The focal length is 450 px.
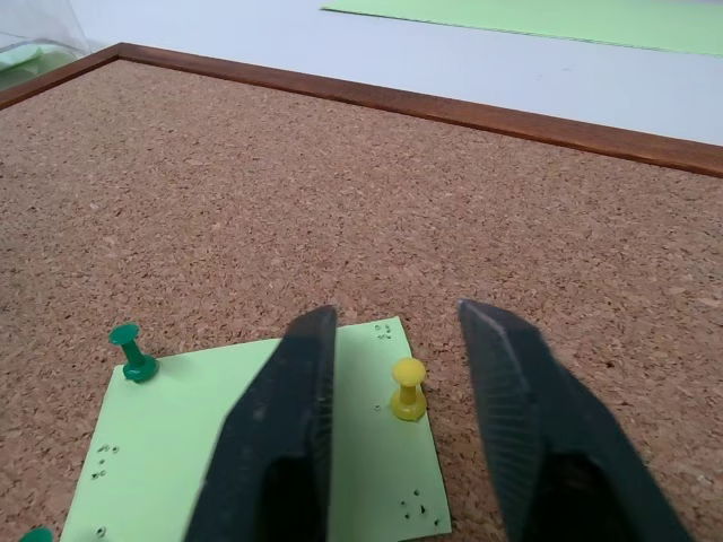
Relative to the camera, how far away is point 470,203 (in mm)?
148

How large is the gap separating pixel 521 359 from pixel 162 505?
7.4cm

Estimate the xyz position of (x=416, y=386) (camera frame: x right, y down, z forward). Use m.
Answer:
(0.013, 0.025, 0.096)

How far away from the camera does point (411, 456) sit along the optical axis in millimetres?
90

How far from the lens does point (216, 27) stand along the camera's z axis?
0.338 meters

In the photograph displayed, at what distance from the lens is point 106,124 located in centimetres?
21.1

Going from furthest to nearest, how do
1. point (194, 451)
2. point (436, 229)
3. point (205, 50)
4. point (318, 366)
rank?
point (205, 50), point (436, 229), point (194, 451), point (318, 366)

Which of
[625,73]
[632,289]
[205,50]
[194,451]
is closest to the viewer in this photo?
[194,451]

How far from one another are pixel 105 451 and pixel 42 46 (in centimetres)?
31.2

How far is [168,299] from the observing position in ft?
0.415

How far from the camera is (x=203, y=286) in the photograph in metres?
0.129

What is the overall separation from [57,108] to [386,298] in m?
0.217

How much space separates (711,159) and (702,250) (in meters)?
0.049

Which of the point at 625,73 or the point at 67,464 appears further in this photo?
the point at 625,73

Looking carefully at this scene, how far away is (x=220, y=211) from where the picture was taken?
154mm

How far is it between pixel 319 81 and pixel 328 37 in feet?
0.368

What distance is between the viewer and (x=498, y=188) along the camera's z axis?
0.153m

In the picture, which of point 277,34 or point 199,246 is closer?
point 199,246

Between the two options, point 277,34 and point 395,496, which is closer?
point 395,496

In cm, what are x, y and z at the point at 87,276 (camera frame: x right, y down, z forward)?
(-8.3, 0.1, 13.6)

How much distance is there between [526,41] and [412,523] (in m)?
0.297

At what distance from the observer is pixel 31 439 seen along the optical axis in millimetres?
99

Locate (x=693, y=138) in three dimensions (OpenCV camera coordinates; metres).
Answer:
(0.146, -0.058, 0.190)
